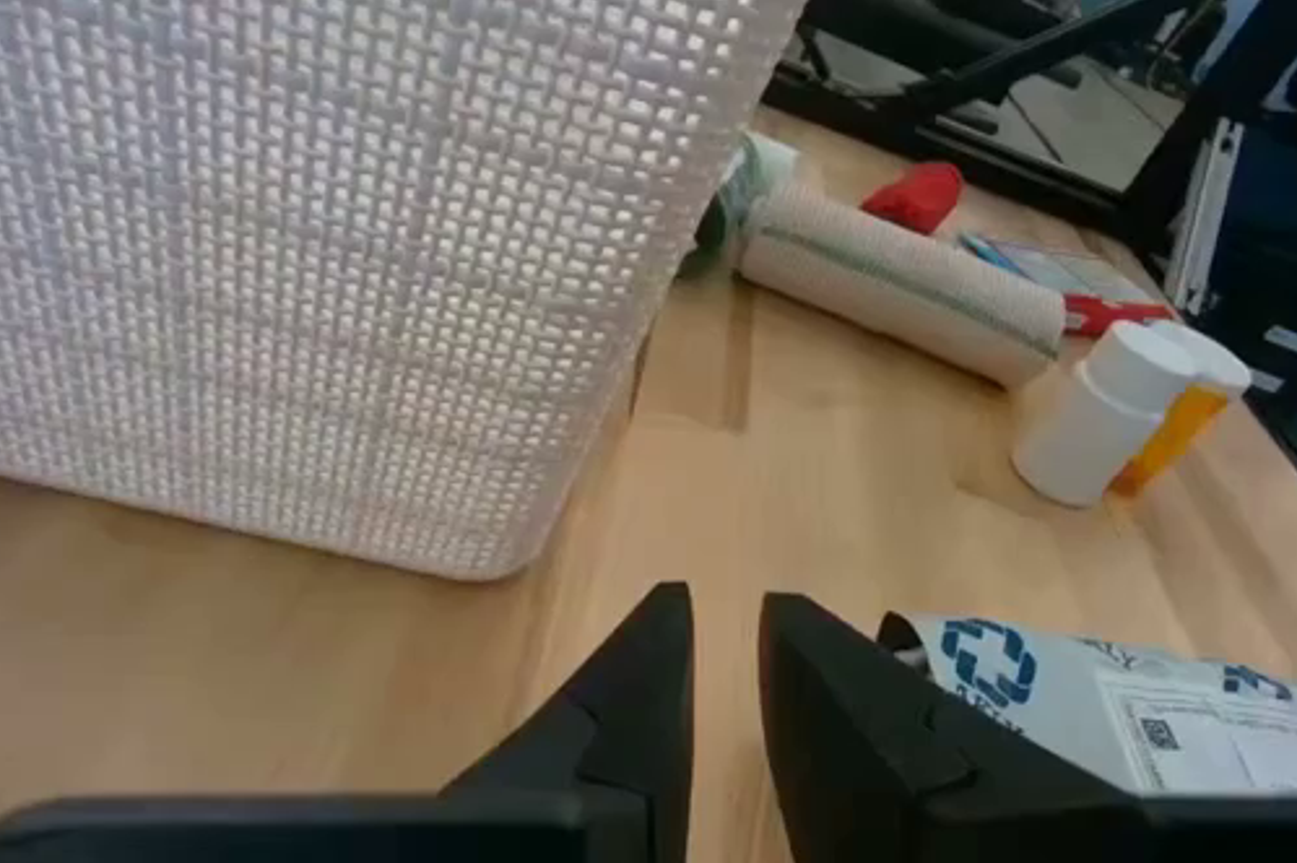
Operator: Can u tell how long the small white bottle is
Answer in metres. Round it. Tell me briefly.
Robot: 0.07 m.
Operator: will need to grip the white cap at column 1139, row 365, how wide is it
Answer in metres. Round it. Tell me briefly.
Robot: I'd put it at 0.03 m.
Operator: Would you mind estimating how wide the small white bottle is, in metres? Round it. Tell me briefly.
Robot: Something like 0.04 m.
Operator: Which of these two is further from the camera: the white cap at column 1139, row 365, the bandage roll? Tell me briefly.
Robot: Looks like the bandage roll.
